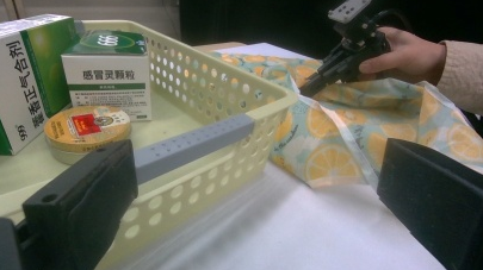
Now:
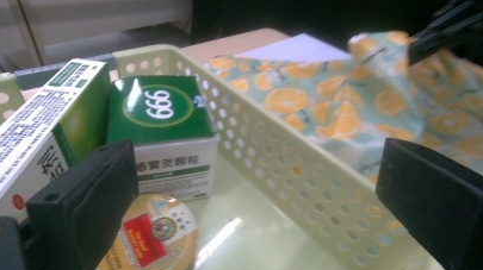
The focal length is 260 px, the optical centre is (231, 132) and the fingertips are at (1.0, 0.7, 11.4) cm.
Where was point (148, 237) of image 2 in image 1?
[89, 124]
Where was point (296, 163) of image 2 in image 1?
[211, 80]
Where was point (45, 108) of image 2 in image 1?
[18, 25]
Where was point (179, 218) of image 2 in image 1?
[117, 117]
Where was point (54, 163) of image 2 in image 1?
[19, 55]
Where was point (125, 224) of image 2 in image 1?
[73, 117]
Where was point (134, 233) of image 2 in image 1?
[78, 121]
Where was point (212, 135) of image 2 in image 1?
[144, 54]
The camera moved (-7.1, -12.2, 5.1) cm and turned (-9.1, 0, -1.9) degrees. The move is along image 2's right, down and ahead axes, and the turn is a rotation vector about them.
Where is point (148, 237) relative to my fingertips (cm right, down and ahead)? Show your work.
Same point in image 1: (89, 124)
Lens distortion: small
Corrected for the turn = (89, 124) rotated by (9.1, 0, 1.9) degrees = (87, 77)
Parallax in y = 77 - 237 = -160 px
Pixels from centre = 77 - 132 = -55 px
Depth = (focal length * move down - pixels from centre * move ahead) / parallax = (260 * (-12.2) - (-55) * 5.1) / (-160) = (-3172 - (-280.5)) / (-160) = -2891.5 / (-160) = 18.1 cm
Right of the camera: about -5.9 cm
Down from the camera: about 7.5 cm
Offset = (right, down, depth) - fingertips = (-5.9, 7.5, 18.1) - (1.0, 0.7, 11.4) = (-6.9, 6.8, 6.7) cm
Between the fingers? no
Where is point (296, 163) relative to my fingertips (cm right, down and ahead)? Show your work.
Same point in image 1: (211, 80)
Lens distortion: small
Corrected for the turn = (211, 80) rotated by (9.1, 0, 1.9) degrees = (213, 35)
Parallax in y = 35 - 163 = -128 px
Pixels from centre = 35 - 132 = -97 px
Depth = (focal length * move down - pixels from centre * move ahead) / parallax = (260 * (-12.2) - (-97) * 5.1) / (-128) = (-3172 - (-494.7)) / (-128) = -2677.3 / (-128) = 20.9 cm
Right of the camera = (x - centre x) * depth / focal length = (296 - 231) * 20.9 / 260 = 5.2 cm
Down from the camera = (y - centre y) * depth / focal length = (163 - 132) * 20.9 / 260 = 2.5 cm
Offset = (right, down, depth) - fingertips = (5.2, 2.5, 20.9) - (1.0, 0.7, 11.4) = (4.2, 1.8, 9.5) cm
Between the fingers? no
